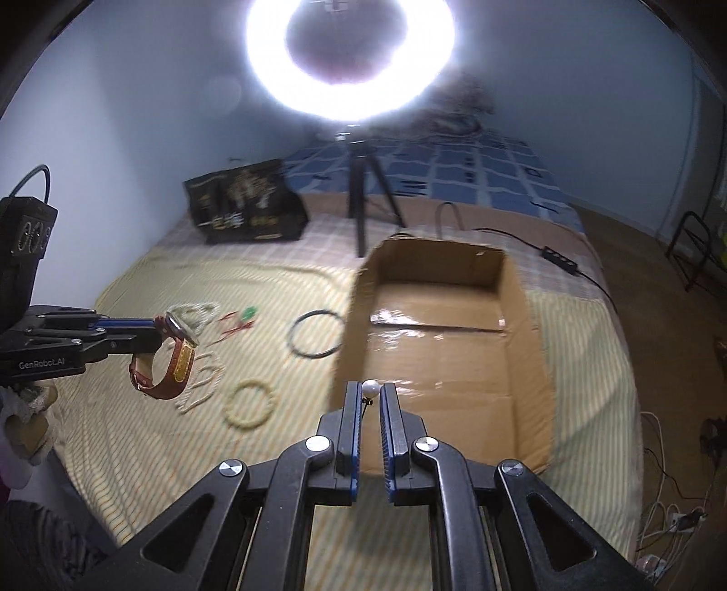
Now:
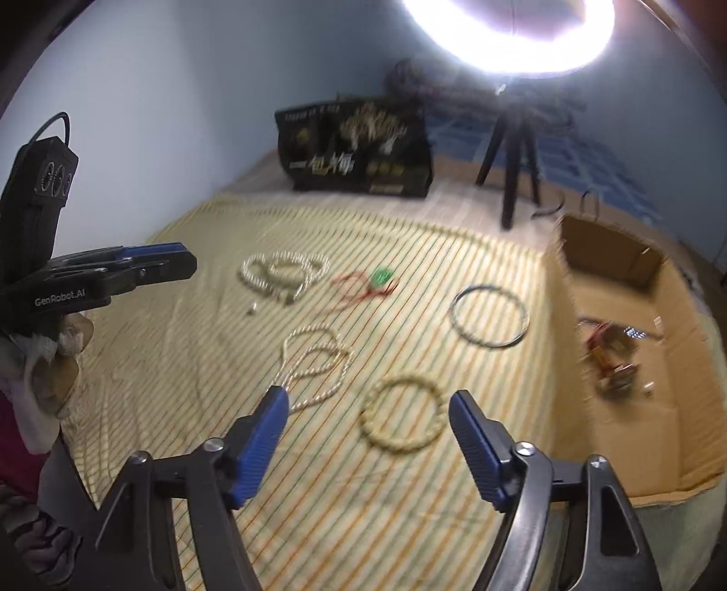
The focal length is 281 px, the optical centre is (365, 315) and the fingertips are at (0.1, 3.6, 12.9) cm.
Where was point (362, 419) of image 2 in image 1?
[225, 409]
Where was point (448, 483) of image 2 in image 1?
[271, 449]
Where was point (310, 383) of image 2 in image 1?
[200, 390]
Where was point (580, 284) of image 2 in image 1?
[410, 296]
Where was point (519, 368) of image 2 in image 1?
[328, 371]
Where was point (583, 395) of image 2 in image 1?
[344, 393]
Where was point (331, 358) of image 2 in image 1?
[212, 373]
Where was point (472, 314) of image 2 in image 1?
[304, 334]
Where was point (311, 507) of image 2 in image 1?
[198, 465]
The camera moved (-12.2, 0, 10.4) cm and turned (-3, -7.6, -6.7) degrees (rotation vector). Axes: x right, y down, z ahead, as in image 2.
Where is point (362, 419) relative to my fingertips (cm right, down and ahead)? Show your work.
Match in image 1: (225, 409)
Lens distortion: too large to triangulate
Depth by eye ≈ 18.4 cm
Right of the camera ≈ -0.2 cm
Down from the camera ≈ 7.1 cm
Offset = (right, down, depth) - fingertips = (-0.2, 7.1, 18.4) - (0.1, 3.6, 12.9) = (-0.3, 3.5, 5.5) cm
Between the fingers? no
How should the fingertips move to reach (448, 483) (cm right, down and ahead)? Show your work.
Match in image 1: (271, 449)
Lens distortion: too large to triangulate
Depth by eye ≈ 14.9 cm
Right of the camera ≈ 5.2 cm
Down from the camera ≈ 10.6 cm
Offset = (right, down, depth) - fingertips = (5.2, 10.6, 14.9) - (0.1, 3.6, 12.9) = (5.1, 7.0, 2.0) cm
Between the fingers? no
